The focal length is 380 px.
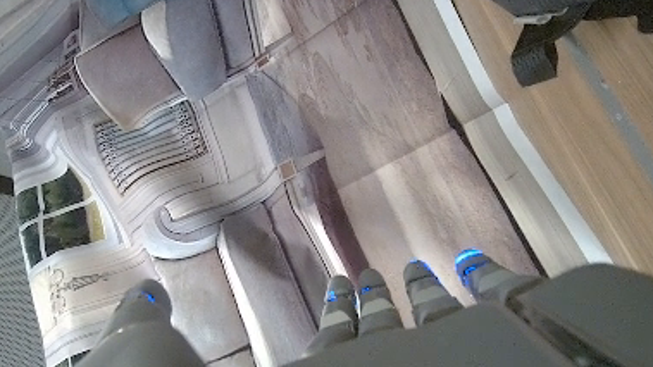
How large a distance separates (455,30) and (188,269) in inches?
20.01

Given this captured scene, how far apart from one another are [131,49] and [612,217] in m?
0.725

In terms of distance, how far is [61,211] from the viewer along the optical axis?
0.721 metres

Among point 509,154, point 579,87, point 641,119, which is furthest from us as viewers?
point 509,154

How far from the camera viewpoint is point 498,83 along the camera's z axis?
509 mm

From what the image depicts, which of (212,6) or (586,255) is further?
(212,6)

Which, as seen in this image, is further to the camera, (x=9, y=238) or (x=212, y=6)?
(x=9, y=238)

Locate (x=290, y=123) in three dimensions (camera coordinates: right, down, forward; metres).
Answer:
(-0.060, -0.083, 0.604)

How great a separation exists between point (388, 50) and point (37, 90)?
695 mm

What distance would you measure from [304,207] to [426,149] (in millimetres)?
176

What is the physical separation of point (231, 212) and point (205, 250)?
0.070 metres

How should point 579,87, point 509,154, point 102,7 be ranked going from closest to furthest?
1. point 579,87
2. point 509,154
3. point 102,7

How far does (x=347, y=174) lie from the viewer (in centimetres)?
54.8

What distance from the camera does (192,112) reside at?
26.00 inches

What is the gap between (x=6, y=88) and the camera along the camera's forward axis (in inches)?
31.63

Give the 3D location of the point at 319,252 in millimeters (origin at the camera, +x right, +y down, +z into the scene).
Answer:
(-13, 92, 541)

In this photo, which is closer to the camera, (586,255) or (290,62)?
(586,255)

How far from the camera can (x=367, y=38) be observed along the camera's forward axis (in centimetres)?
59.0

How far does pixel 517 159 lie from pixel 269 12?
409mm

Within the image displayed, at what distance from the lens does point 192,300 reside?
0.608 metres

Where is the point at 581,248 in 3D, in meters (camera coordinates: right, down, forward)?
(0.258, 0.065, 0.430)

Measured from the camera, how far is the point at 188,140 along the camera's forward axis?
0.649m

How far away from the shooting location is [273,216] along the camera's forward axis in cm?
58.4
